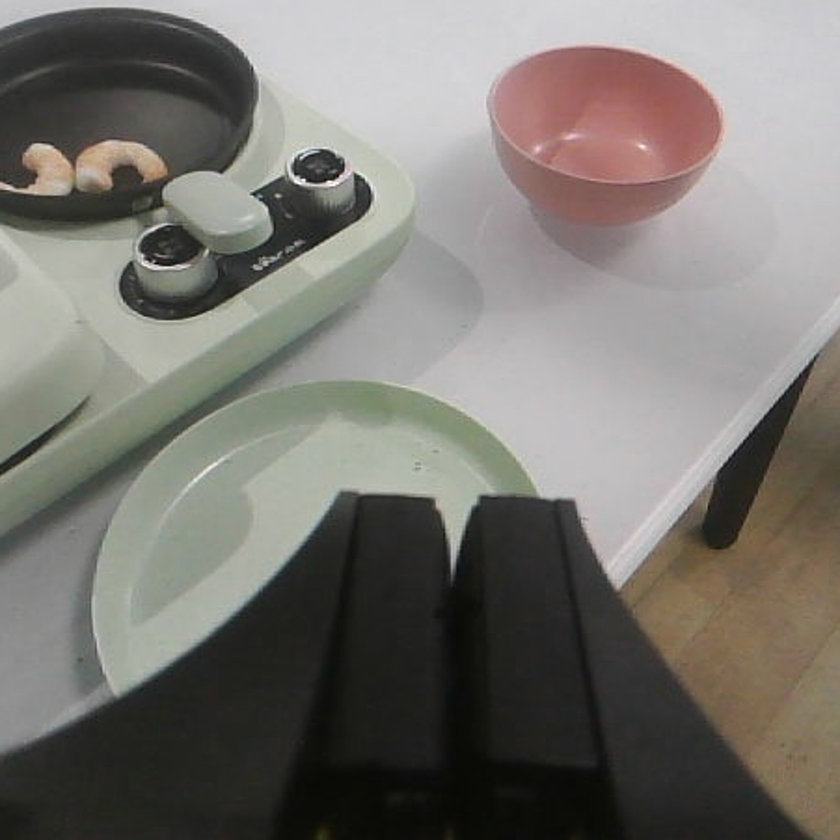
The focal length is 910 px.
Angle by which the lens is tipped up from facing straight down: 36 deg
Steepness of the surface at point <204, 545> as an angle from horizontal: 2 deg
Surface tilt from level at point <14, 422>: 85 deg
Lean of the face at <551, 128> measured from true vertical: 35 deg
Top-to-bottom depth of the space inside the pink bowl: 5 centimetres
